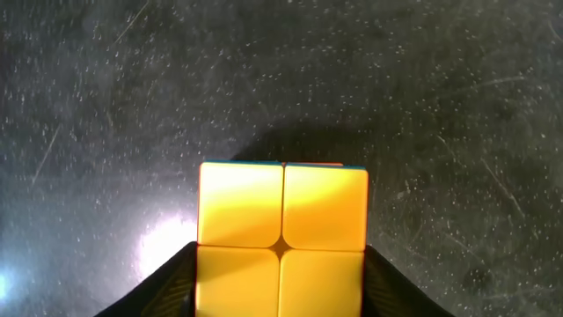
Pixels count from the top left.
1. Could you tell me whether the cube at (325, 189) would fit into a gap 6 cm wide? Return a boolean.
true
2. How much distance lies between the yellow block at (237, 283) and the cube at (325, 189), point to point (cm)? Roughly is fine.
4
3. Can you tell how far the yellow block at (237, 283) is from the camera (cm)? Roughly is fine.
8
